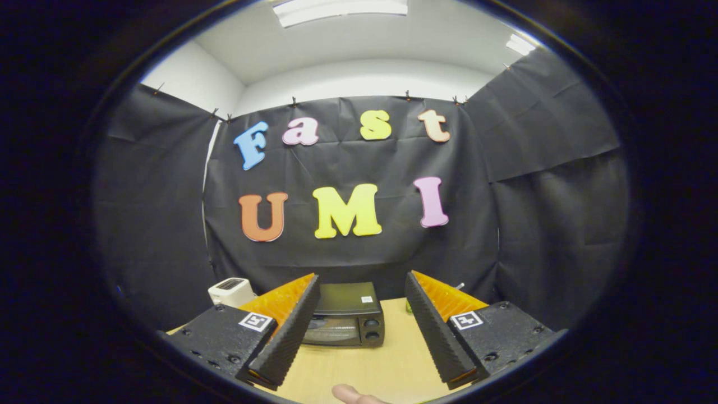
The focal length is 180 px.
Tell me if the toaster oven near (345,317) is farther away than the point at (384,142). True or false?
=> False
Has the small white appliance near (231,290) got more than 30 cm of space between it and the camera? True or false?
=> True
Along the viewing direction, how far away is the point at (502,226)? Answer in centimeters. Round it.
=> Around 90 cm
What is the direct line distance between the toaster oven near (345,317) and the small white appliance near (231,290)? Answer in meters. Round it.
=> Around 0.49 m
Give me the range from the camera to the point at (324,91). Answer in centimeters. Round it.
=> Around 117 cm
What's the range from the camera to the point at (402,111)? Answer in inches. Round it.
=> Around 45 in
